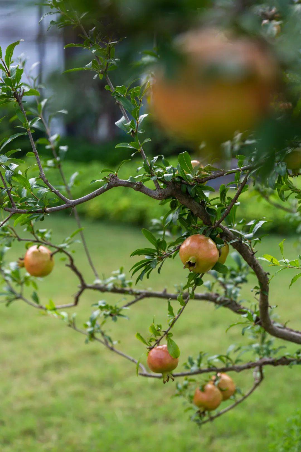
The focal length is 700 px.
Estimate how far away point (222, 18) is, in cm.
67.9
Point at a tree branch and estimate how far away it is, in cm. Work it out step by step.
Position in the image: (97, 193)
Edge pixels: (6, 211), (171, 188)
Span in pixels = √((171 − 6)² + (211 − 188)²) = 167 px
Real span ≈ 27.0 cm
Distance from the camera = focal length × real span / span in pixels = 700 × 27.0 / 167 = 113.2 cm
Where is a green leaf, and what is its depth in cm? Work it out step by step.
Position in the image: (11, 52)
Edge pixels: (6, 65), (19, 39)
Span in pixels = √((19 − 6)² + (65 − 39)²) = 29 px
Real span ≈ 5.1 cm
Distance from the camera = focal length × real span / span in pixels = 700 × 5.1 / 29 = 123.1 cm
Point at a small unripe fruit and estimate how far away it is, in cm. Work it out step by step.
Position in the image: (198, 253)
Edge pixels: (183, 241), (214, 265)
Span in pixels = √((214 − 183)² + (265 − 241)²) = 39 px
Real span ≈ 6.3 cm
Distance from the camera = focal length × real span / span in pixels = 700 × 6.3 / 39 = 113.1 cm
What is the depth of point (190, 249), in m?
1.13
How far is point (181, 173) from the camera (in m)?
1.16
